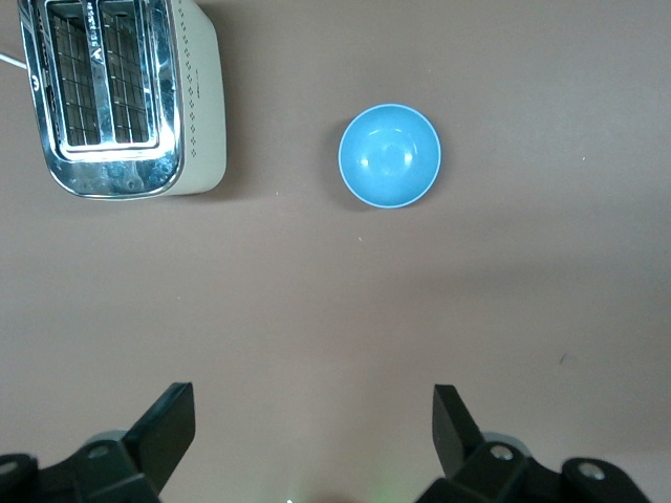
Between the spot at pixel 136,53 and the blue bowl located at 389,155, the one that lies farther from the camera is the blue bowl located at 389,155.
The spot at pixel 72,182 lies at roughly 43.2 cm from the camera.
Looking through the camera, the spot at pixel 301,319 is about 63.5 cm away.
